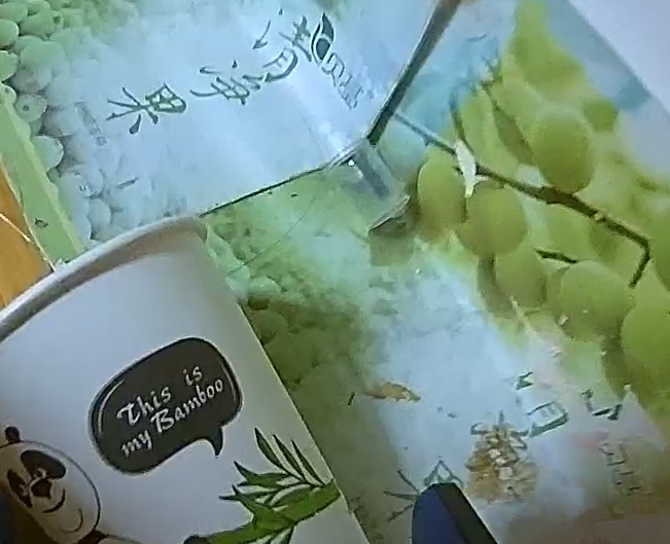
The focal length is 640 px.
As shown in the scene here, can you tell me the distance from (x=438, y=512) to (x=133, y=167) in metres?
0.14

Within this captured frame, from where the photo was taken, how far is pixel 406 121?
194 mm

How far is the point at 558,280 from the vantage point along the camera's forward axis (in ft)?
0.56

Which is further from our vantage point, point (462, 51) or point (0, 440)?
point (462, 51)

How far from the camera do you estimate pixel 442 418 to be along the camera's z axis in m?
0.19

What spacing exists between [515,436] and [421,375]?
38 mm

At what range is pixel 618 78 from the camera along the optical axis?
12.9cm

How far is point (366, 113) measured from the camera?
0.20 metres

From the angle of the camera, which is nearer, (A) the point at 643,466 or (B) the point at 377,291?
(A) the point at 643,466

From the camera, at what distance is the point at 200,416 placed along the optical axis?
10.6 centimetres

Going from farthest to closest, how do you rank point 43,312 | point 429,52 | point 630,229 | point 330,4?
point 330,4 > point 429,52 > point 630,229 > point 43,312

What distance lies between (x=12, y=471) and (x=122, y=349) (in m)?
0.03

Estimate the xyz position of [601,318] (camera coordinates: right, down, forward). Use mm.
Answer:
(73, 11, 162)

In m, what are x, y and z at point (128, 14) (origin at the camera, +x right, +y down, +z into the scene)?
(-0.074, -0.099, 0.217)

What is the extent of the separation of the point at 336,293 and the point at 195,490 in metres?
0.10

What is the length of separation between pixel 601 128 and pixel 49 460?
0.14 metres

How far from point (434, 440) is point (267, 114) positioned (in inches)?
4.74

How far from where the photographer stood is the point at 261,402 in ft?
0.38

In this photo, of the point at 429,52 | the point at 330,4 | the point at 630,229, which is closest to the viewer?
the point at 630,229

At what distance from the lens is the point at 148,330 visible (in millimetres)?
106

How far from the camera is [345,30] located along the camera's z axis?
0.19 meters

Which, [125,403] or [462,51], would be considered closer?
[125,403]

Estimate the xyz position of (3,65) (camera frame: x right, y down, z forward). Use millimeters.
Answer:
(-112, -75, 193)
